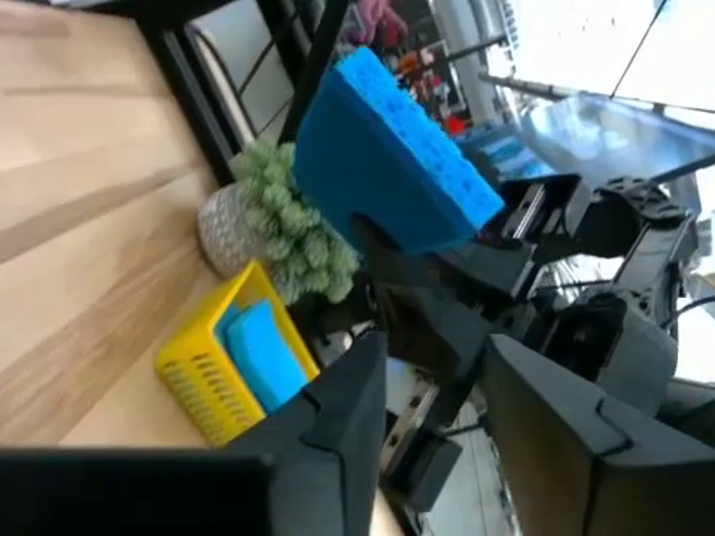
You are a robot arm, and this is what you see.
| the spot at pixel x=81, y=408 z-depth | 0.275m |
| distance the spot at pixel x=81, y=408 to the spot at pixel x=143, y=435 | 0.048m |
| the spot at pixel x=262, y=432 camera distance | 0.064m |
| estimated depth of the spot at pixel x=389, y=203 | 0.175m |
| further back: the spot at pixel x=143, y=435 or the spot at pixel x=21, y=460 | The spot at pixel x=143, y=435 |
| depth order the spot at pixel x=599, y=27 vs the spot at pixel x=483, y=60 - farther | The spot at pixel x=483, y=60 |
| the spot at pixel x=262, y=432 to the spot at pixel x=21, y=460 straight line | 0.030m |
